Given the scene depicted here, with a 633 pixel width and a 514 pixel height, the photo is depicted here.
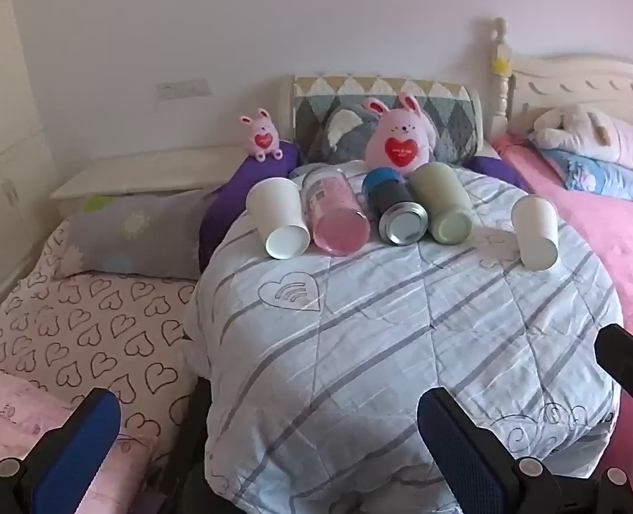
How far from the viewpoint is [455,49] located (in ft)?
3.729

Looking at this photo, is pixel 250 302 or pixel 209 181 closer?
pixel 250 302

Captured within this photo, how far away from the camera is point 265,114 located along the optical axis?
1.051m

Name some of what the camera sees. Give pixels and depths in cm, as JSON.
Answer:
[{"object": "pale green cup", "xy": [444, 205], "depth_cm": 41.8}, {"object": "striped quilt", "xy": [391, 324], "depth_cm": 32.8}, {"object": "heart-print mattress", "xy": [88, 330], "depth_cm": 87.1}, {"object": "dark steel-bottomed cup", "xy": [397, 211], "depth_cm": 41.2}, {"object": "white paper cup", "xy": [278, 225], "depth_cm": 38.9}, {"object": "pink tumbler", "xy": [336, 213], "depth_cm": 39.6}]

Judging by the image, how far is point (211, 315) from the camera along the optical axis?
0.388 m

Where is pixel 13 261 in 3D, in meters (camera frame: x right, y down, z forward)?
(-1.525, -0.013, 1.350)

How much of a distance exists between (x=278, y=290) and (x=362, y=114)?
3.015 ft

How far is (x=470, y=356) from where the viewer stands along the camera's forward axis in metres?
0.294

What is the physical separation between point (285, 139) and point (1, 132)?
1.426 metres

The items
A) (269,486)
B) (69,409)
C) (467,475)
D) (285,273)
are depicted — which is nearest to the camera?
(467,475)

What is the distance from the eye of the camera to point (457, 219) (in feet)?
1.370

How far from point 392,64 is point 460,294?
3.800 ft

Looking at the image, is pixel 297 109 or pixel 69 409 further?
pixel 297 109

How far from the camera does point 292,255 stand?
0.415 meters

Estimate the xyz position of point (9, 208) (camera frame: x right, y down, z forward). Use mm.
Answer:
(-1513, -290, 1298)

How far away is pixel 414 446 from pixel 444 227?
10.62 inches

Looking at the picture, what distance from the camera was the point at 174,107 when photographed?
4.630 ft

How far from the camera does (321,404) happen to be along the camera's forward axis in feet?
0.890
